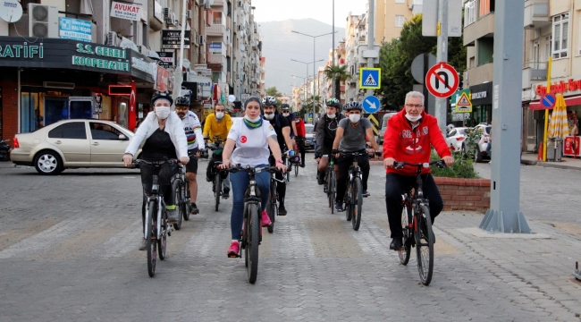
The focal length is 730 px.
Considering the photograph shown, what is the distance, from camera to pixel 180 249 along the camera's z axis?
8453 millimetres

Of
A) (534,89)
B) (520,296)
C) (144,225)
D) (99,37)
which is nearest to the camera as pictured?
(520,296)

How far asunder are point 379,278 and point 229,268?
4.98 feet

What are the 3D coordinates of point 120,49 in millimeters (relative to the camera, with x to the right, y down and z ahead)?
(-6875, -4493, 29438)

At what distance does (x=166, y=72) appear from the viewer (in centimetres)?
4066

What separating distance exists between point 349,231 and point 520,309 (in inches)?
180

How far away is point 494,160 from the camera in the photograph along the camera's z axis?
9.63m

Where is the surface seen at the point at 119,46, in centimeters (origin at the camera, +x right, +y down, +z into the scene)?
(-759, -509, 3234)

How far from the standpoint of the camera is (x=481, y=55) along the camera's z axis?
45.2 meters

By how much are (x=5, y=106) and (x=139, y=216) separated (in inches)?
746

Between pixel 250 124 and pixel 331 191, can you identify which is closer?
pixel 250 124

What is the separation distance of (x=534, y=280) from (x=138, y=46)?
102ft

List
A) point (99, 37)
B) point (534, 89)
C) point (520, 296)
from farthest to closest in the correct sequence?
point (534, 89) → point (99, 37) → point (520, 296)

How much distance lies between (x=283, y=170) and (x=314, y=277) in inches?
42.5

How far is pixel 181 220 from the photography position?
34.9ft

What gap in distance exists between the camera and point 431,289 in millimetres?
6387

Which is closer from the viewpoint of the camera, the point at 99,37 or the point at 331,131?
the point at 331,131

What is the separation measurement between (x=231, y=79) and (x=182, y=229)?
6761 centimetres

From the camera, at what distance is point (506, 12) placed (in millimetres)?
9492

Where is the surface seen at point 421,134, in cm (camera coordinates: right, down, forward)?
(129, -26, 718)

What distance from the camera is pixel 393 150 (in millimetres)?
7059

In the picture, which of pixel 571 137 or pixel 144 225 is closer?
pixel 144 225

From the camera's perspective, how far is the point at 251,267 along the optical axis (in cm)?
644
